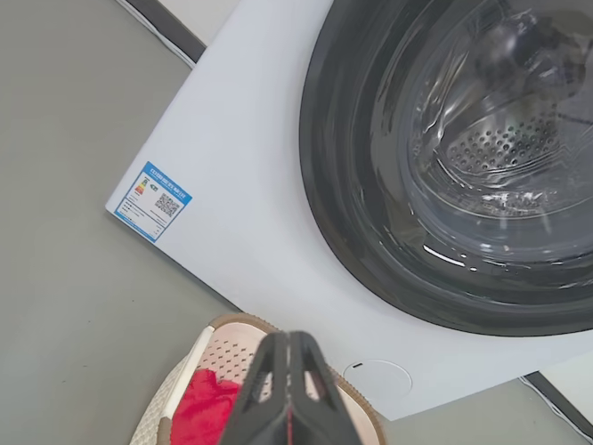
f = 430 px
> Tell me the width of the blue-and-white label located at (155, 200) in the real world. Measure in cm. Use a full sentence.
The breadth of the blue-and-white label located at (155, 200) is about 6.8 centimeters.
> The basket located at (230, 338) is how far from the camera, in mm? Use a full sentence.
The basket located at (230, 338) sits 520 millimeters from the camera.
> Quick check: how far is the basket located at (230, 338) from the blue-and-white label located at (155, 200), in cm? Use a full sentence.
The distance of the basket located at (230, 338) from the blue-and-white label located at (155, 200) is about 21.2 centimeters.
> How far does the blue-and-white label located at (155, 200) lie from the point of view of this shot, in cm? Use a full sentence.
Along the camera's viewing axis, the blue-and-white label located at (155, 200) is 57.2 centimeters out.
